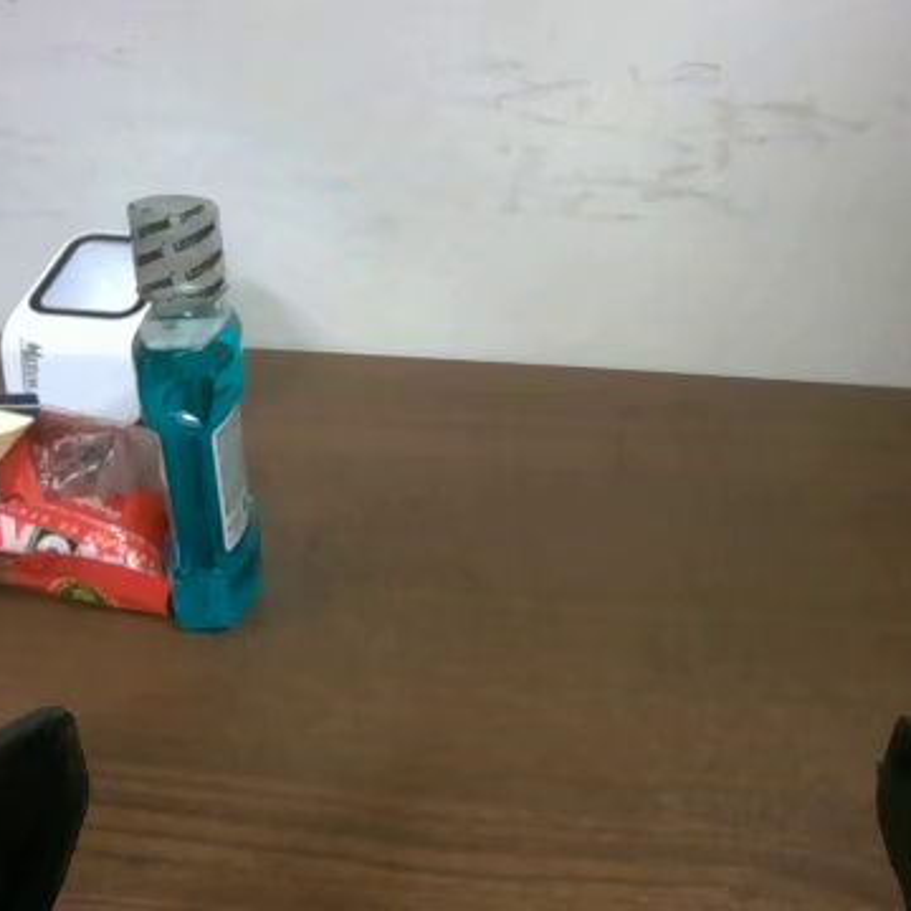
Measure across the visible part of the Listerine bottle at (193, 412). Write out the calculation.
Actual span ≈ 17.8 cm
Opposite edges: (172, 195), (215, 628)
Span in pixels = √((215 - 172)² + (628 - 195)²) = 435 px
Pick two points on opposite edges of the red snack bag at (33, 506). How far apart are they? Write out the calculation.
Actual span ≈ 8.0 cm
Opposite edges: (20, 582), (50, 412)
Span in pixels = √((50 - 20)² + (582 - 412)²) = 173 px
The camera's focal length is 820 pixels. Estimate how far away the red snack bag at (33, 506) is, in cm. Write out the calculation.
Distance = focal length × actual span / span in pixels = 820 × 8.0 / 173 = 37.9 cm
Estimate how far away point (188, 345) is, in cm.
29.6
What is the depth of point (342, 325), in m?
0.629
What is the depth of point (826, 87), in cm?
53.5
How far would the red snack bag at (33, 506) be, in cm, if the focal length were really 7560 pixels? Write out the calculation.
Distance = focal length × actual span / span in pixels = 7560 × 8.0 / 173 = 349.6 cm
